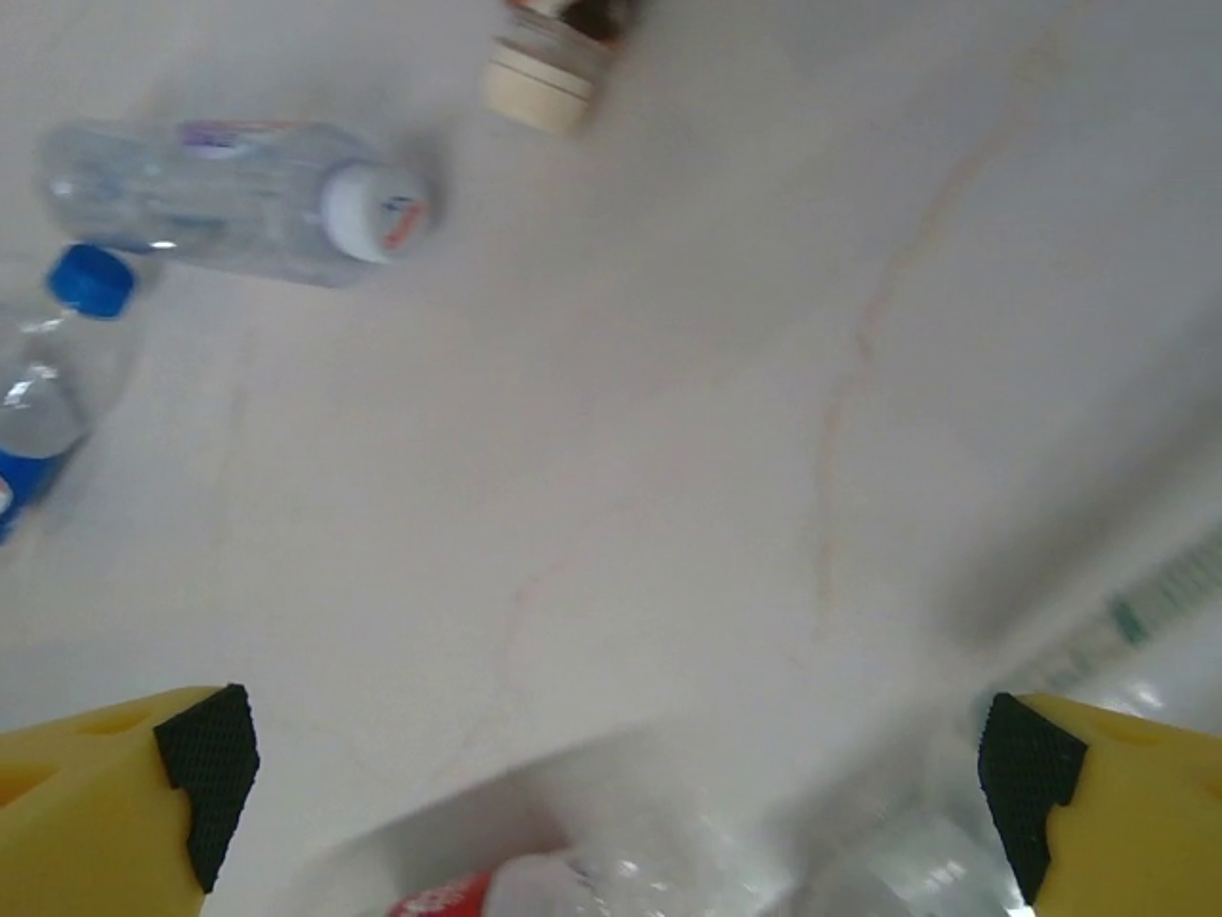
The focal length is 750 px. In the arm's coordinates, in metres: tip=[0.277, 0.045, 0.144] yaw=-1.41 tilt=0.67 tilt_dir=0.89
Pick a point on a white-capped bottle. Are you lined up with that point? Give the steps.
White-capped bottle: at (273, 199)
Spot straight below the gripper: (834, 585)
Error right in the image ≈ -0.169 m
Error up in the image ≈ 0.120 m
Image right, in the arm's axes = (cos(yaw), sin(yaw)) = (cos(-1.41), sin(-1.41)) = (0.160, -0.987)
Image up, in the arm's axes = (-sin(yaw), cos(yaw)) = (0.987, 0.160)
Move = error right × image right + error up × image up = -0.169 × (0.160, -0.987) + 0.120 × (0.987, 0.160) = (0.091, 0.186) m
New position = tip + move = (0.277, 0.045) + (0.091, 0.186) = (0.368, 0.231) m
Distance to move = √(0.091² + 0.186²) = 0.207 m
Lined up (within 0.02 m)? 0.207 ≥ 0.02, so no
